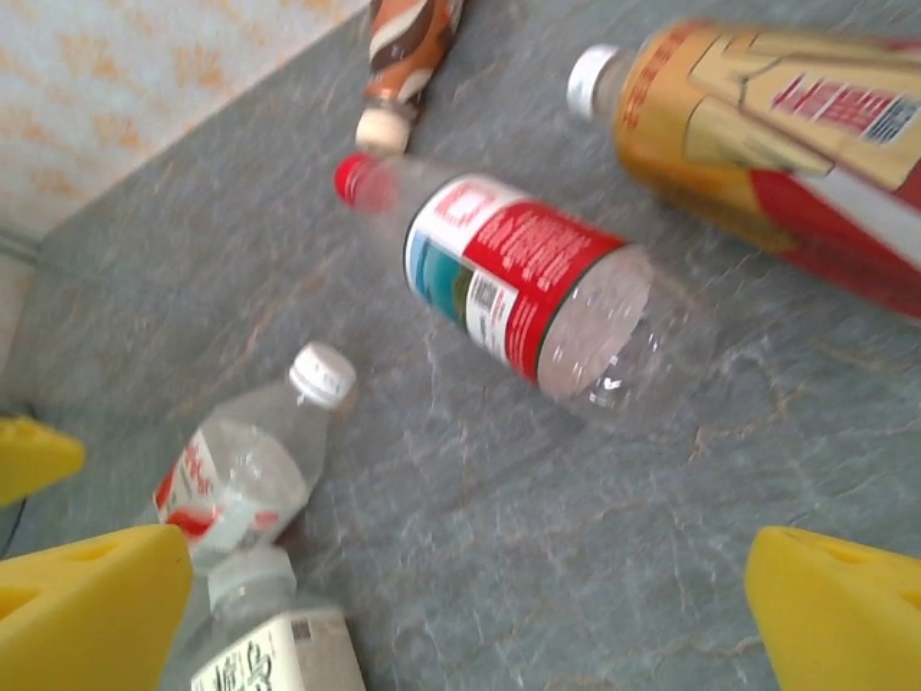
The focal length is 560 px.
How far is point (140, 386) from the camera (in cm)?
45.9
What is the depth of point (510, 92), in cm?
33.4
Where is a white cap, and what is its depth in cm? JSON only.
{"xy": [321, 373], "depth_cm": 27.9}
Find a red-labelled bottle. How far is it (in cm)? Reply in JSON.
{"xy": [567, 303], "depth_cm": 19.8}
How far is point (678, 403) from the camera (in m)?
0.221
